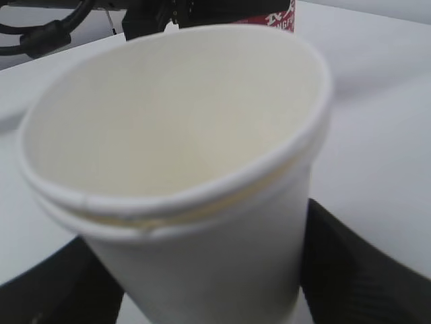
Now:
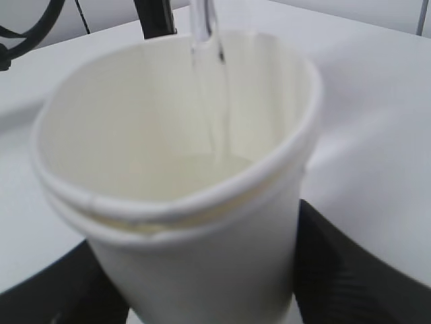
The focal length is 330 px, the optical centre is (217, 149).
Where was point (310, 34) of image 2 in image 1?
[324, 27]
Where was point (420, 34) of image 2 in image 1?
out of view
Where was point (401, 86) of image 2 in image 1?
[411, 70]
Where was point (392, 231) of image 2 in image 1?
[395, 194]
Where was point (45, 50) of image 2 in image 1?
[74, 50]
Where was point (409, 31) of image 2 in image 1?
[422, 21]
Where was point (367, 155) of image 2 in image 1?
[375, 131]
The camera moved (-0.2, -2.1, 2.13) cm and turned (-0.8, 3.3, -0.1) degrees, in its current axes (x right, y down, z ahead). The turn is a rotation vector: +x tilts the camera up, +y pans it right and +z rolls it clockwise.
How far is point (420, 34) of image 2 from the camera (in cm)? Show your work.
In image 1: out of view, so can't triangulate
Estimated depth ≈ 39.4 cm
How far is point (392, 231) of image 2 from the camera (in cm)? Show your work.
In image 1: (395, 194)
Lens distortion: small
Without the rotation = (395, 194) rotated by (0.8, -3.3, 0.1) degrees = (371, 188)
Disparity in y = 188 − 231 = -43 px
Pixels from centre = 188 − 149 = 39 px
Depth = (focal length × move down − pixels from centre × move ahead) / disparity = (330 × (-2.1) − 39 × 2.13) / (-43) = (-693 − 83.07) / (-43) = -776.07 / (-43) = 18.0 cm
